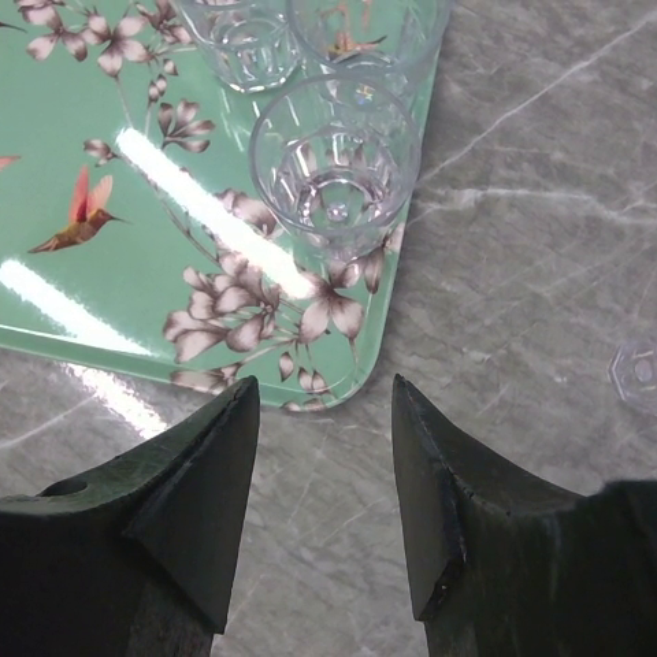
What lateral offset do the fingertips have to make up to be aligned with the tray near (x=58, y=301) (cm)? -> left 18.0cm
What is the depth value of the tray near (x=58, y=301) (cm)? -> roughly 34.8cm
